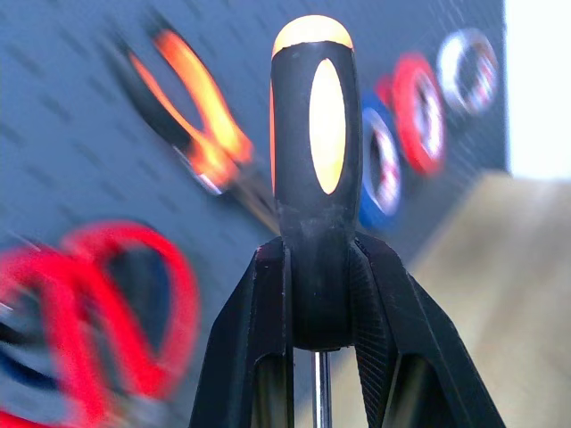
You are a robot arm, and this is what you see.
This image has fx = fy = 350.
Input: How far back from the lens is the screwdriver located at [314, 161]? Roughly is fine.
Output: ~0.09 metres.
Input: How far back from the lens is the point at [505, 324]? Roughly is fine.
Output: ~0.36 metres.
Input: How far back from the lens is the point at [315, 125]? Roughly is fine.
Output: ~0.09 metres.
